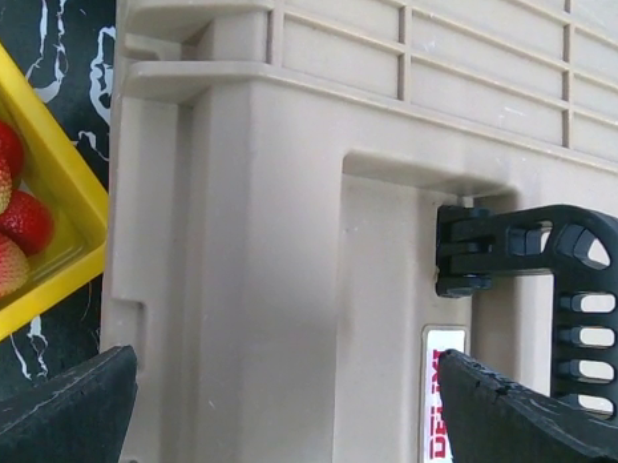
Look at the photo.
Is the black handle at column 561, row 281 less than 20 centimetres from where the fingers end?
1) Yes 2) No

1

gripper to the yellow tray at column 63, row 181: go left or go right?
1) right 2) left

2

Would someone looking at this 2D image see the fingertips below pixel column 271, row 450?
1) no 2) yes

1

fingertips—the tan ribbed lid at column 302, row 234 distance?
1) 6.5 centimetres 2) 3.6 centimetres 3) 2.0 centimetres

2

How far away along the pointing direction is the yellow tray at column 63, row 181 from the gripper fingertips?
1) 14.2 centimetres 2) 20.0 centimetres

1

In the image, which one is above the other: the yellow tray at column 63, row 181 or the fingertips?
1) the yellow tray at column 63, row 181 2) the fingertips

1

